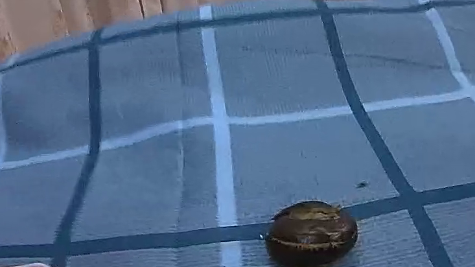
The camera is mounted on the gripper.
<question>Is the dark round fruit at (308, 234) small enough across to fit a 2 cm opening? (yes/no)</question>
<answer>no</answer>
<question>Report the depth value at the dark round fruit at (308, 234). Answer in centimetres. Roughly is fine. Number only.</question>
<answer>18</answer>
